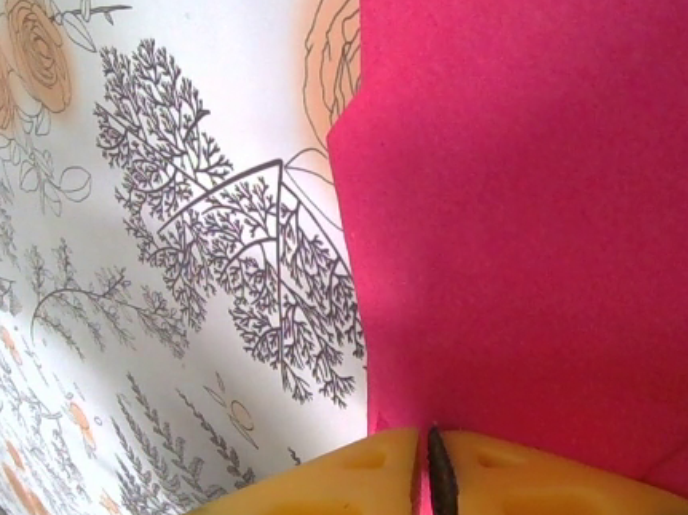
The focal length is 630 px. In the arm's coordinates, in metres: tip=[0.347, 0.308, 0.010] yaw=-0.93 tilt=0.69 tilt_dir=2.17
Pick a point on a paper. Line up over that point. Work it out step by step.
Paper: pixel (632, 155)
Spot straight below the gripper: (439, 451)
Error right in the picture ~ 0.023 m
Error up in the picture ~ 0.051 m
Picture right, in the arm's axes = (cos(yaw), sin(yaw)) = (cos(-0.93), sin(-0.93)) = (0.598, -0.802)
Picture up, in the arm's axes = (-sin(yaw), cos(yaw)) = (0.802, 0.598)
Move = error right * picture right + error up * picture up = 0.023 * (0.598, -0.802) + 0.051 * (0.802, 0.598) = (0.055, 0.012) m
Target = tip + move = (0.347, 0.308) + (0.055, 0.012) = (0.402, 0.320) m
Length of the move = sqrt(0.055**2 + 0.012**2) = 0.056 m
Lined up to begin with (within 0.02 m)? 0.056 >= 0.02, so no
